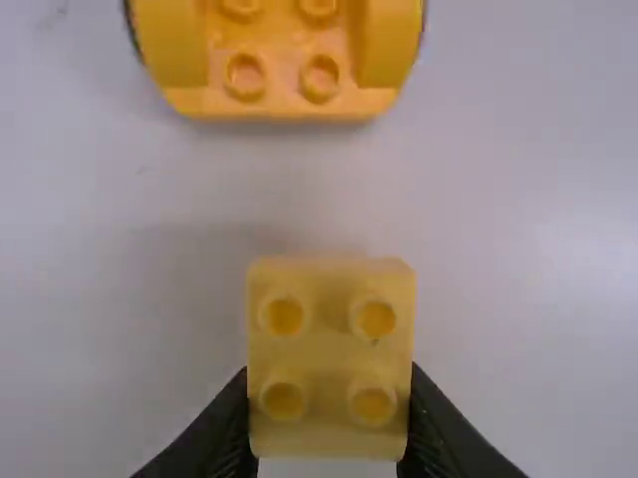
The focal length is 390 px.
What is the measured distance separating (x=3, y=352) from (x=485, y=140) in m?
0.146

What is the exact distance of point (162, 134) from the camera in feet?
0.333

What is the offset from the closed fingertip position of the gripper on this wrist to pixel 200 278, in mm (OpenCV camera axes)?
(-35, -25, 12)

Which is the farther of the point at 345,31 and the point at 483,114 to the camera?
the point at 483,114

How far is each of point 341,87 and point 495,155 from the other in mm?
56

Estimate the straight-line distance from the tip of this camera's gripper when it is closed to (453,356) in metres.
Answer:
0.046

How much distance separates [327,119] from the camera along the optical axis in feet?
0.301

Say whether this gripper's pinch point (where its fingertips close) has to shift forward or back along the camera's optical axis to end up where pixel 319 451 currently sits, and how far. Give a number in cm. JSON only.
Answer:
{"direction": "back", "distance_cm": 1.7}

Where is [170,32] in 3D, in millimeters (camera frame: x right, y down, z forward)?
(-30, -40, 74)

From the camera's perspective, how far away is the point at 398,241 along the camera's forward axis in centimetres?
11.4

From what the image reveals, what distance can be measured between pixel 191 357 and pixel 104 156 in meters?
0.059

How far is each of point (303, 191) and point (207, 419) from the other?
0.063 m

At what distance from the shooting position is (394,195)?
11.2 cm

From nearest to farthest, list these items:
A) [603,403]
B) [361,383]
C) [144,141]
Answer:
1. [361,383]
2. [144,141]
3. [603,403]

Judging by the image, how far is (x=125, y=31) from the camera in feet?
0.320

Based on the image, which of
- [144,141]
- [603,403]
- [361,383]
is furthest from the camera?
[603,403]

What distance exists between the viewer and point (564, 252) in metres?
0.122

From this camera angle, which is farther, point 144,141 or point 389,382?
point 144,141

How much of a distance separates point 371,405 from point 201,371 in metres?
0.057

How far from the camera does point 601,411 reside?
0.429ft

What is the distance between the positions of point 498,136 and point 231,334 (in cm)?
9.7

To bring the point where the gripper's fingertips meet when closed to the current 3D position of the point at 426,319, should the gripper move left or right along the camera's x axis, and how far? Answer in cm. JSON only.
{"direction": "right", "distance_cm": 2.9}

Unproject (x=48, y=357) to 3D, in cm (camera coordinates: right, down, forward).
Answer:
(-7.6, 3.1, 10.4)

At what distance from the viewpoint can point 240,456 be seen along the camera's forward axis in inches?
2.85

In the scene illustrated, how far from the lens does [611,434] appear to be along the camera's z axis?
0.132 m

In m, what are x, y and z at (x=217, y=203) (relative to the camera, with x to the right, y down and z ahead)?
(-0.030, -0.011, 0.105)

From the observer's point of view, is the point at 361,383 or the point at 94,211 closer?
the point at 361,383
